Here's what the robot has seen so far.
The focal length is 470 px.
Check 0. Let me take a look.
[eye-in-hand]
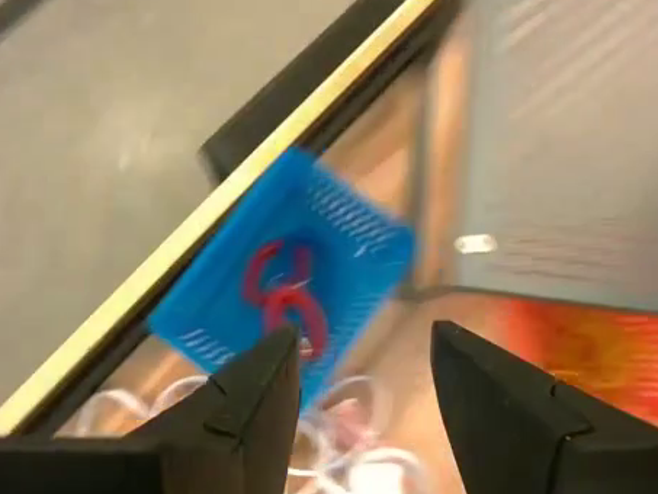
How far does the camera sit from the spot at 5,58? about 1252 millimetres
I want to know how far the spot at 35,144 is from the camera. about 1209 millimetres
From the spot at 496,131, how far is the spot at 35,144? about 1302 millimetres
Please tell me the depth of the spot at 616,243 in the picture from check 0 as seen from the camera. about 231 millimetres
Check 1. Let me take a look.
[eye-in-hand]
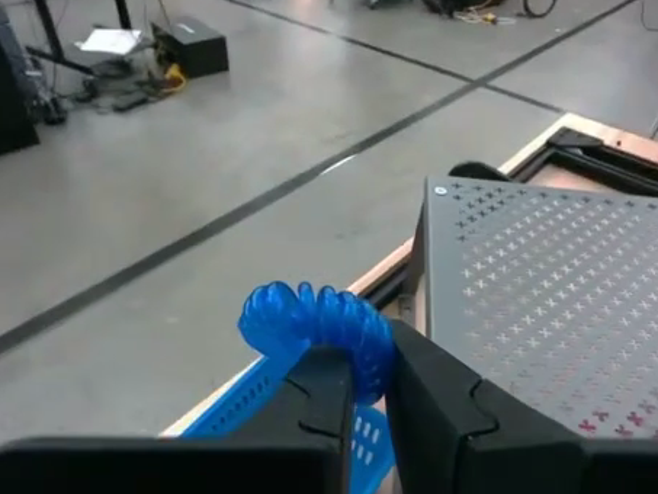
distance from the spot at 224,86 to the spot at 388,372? about 3017 millimetres
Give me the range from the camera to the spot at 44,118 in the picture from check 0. about 1222 millimetres
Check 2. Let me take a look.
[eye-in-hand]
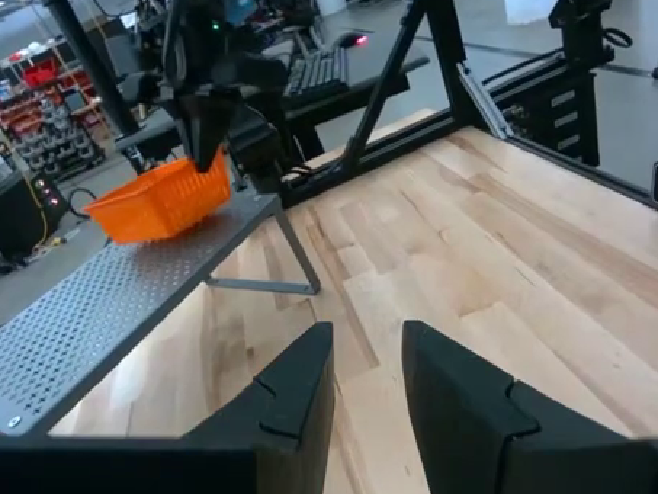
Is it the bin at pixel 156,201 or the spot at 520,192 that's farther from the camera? the spot at 520,192
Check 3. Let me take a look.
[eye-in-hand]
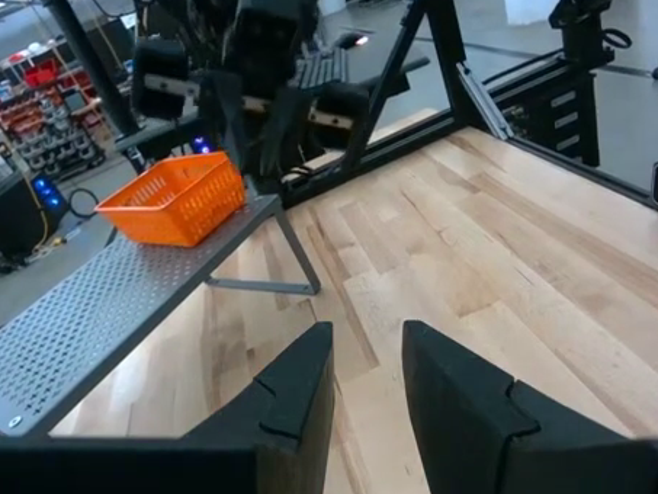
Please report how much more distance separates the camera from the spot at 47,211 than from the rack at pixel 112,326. about 3868 millimetres
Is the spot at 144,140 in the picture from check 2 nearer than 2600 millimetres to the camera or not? yes
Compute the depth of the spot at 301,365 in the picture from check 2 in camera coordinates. about 80 millimetres
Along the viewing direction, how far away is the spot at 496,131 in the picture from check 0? about 238 millimetres
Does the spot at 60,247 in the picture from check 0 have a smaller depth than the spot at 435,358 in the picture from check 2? no
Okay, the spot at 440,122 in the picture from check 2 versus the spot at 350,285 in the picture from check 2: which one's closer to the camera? the spot at 350,285 in the picture from check 2
